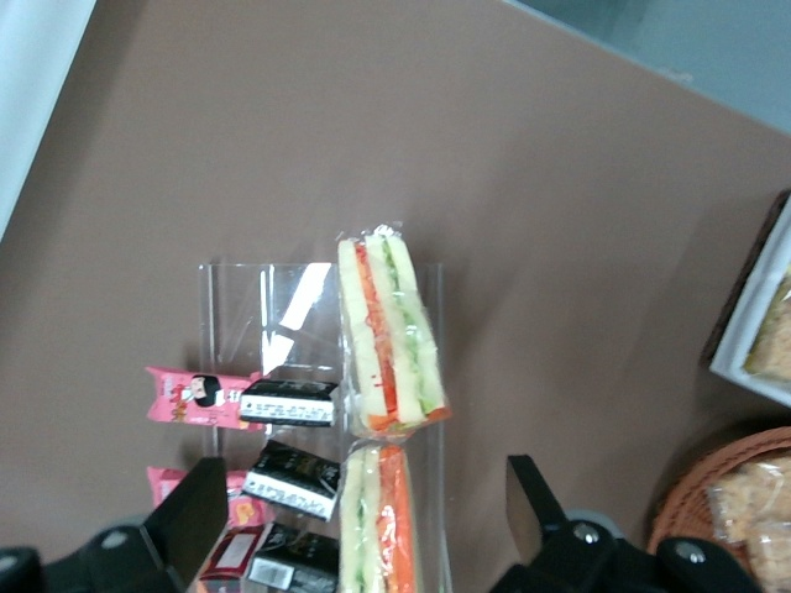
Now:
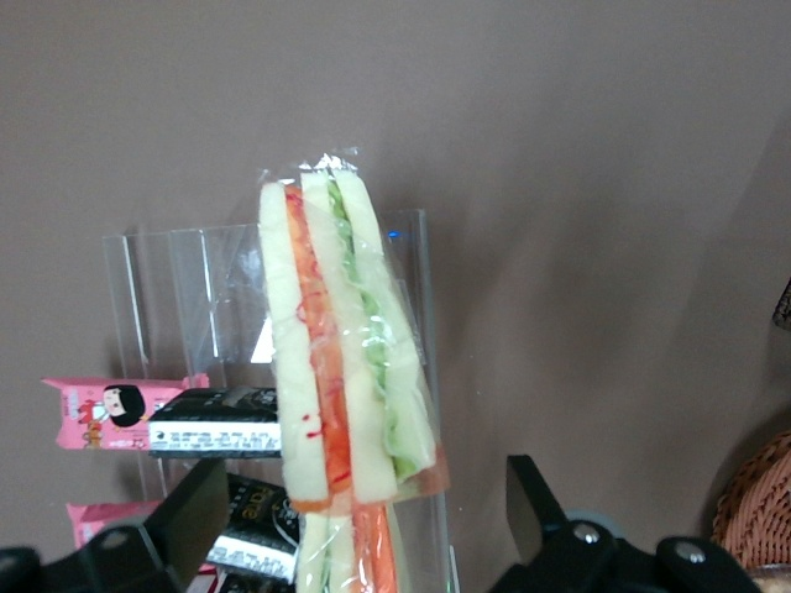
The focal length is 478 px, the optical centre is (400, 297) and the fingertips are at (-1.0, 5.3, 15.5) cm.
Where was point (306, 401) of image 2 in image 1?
[373, 368]
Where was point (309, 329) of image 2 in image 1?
[373, 330]
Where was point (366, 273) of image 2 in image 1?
[406, 301]
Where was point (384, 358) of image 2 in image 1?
[417, 349]
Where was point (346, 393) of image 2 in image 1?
[395, 366]
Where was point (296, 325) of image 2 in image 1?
[365, 327]
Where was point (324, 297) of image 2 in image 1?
[381, 313]
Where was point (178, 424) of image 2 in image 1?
[262, 398]
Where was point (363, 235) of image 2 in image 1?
[405, 277]
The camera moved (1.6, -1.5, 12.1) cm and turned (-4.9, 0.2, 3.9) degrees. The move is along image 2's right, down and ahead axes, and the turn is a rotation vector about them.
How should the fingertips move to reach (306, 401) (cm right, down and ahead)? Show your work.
In image 1: (373, 368)
Lens distortion: small
With the camera's turn undone = (373, 368) rotated by (4.9, -0.2, -3.9) degrees = (375, 328)
Parallax in y = 328 - 401 = -73 px
Pixels from centre = 328 - 297 = 31 px
Depth = (focal length * move down - pixels from centre * move ahead) / parallax = (478 * (-1.5) - 31 * 12.1) / (-73) = (-717 - 375.1) / (-73) = -1092.1 / (-73) = 15.0 cm
Right of the camera = (x - centre x) * depth / focal length = (306 - 400) * 15.0 / 478 = -2.9 cm
Down from the camera = (y - centre y) * depth / focal length = (401 - 297) * 15.0 / 478 = 3.3 cm
From the fingertips = (right, down, depth) - fingertips = (-2.9, 3.3, 15.0) - (-1.0, 5.3, 15.5) = (-1.9, -2.0, -0.5) cm
Is that point where the fingertips would close? no
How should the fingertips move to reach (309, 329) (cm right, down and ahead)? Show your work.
In image 1: (373, 330)
Lens distortion: small
With the camera's turn undone = (373, 330) rotated by (4.9, -0.2, -3.9) degrees = (372, 291)
Parallax in x = 372 - 309 = 63 px
Pixels from centre = 372 - 400 = -28 px
Depth = (focal length * move right - pixels from centre * move ahead) / parallax = (478 * 1.6 - (-28) * 12.1) / 63 = (764.8 - (-338.8)) / 63 = 1103.6 / 63 = 17.5 cm
Right of the camera = (x - centre x) * depth / focal length = (309 - 400) * 17.5 / 478 = -3.3 cm
Down from the camera = (y - centre y) * depth / focal length = (329 - 297) * 17.5 / 478 = 1.2 cm
From the fingertips = (right, down, depth) - fingertips = (-3.3, 1.2, 17.5) - (-1.0, 5.3, 15.5) = (-2.3, -4.1, 2.0) cm
Is that point where the fingertips would close? no
